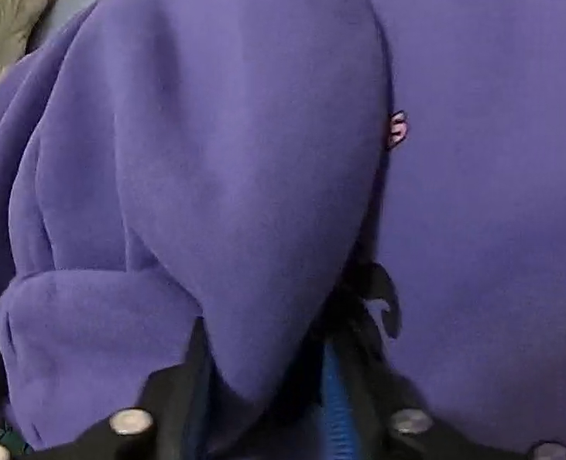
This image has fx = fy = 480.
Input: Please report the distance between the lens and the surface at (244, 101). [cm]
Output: Its depth is about 11.7 cm.
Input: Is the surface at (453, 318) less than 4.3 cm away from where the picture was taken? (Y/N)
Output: N
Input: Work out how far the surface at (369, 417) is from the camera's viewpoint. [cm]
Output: The depth is 8.2 cm.
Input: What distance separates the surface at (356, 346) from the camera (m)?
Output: The surface at (356, 346) sits about 0.104 m away.
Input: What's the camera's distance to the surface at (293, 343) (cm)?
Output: 10.5 cm, roughly.
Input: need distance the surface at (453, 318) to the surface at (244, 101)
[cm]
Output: They're about 7.4 cm apart.
